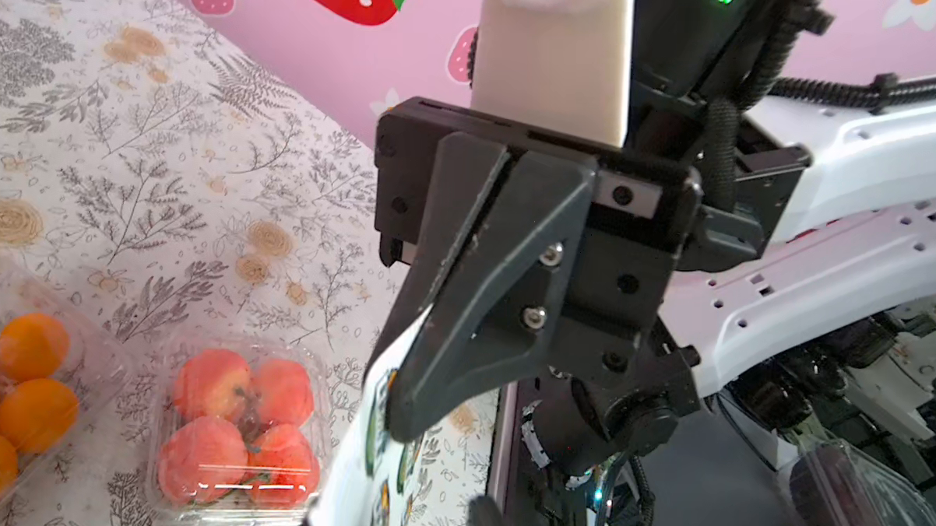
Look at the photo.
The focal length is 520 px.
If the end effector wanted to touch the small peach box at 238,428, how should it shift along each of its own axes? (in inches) It's 3.6 in left, 5.2 in down and 5.5 in forward in the gripper's frame.
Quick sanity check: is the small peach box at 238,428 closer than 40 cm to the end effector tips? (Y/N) Y
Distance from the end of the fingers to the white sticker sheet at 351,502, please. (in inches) Something like 0.5 in.
